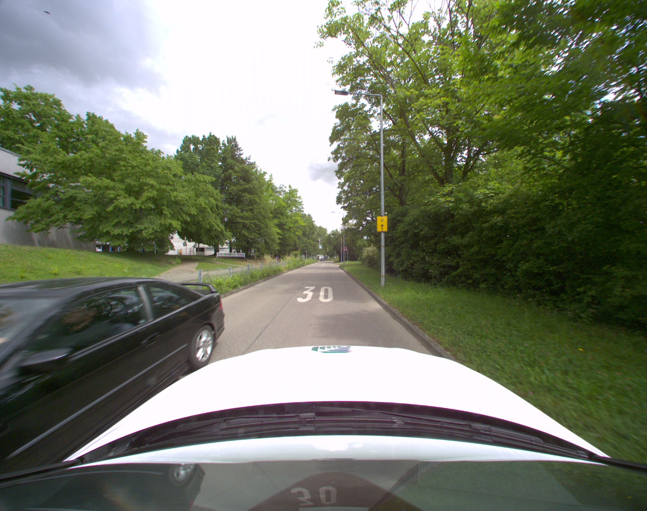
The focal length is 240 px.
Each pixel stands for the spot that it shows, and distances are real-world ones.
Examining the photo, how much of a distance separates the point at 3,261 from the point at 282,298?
41.9ft

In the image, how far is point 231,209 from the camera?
3383 centimetres

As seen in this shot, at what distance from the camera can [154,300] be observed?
9.98ft

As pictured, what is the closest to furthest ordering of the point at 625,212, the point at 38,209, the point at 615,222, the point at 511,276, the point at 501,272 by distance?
the point at 625,212 < the point at 615,222 < the point at 511,276 < the point at 501,272 < the point at 38,209

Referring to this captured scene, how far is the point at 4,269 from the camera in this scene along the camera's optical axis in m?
9.80

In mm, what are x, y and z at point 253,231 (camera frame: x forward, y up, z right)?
(34983, 3163, -10699)

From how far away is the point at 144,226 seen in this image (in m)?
18.5

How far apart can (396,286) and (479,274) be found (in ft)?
8.45

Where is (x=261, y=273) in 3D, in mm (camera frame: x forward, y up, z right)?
(14752, -1146, -4049)

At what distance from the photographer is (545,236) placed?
522 centimetres

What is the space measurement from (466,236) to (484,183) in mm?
1763

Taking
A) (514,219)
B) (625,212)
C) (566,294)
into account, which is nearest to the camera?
(625,212)

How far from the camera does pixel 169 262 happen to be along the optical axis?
2250 centimetres

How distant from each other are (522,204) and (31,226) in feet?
112

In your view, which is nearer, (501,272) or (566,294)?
(566,294)

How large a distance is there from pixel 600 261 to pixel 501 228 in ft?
7.19

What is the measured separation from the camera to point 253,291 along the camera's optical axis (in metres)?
10.5

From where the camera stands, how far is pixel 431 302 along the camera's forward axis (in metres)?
5.91

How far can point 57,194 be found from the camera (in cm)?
1940

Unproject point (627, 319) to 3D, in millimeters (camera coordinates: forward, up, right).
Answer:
(4120, -1102, 5089)

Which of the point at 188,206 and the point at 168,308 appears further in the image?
the point at 188,206

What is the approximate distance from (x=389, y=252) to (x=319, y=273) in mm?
9934

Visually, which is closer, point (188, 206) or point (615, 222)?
point (615, 222)
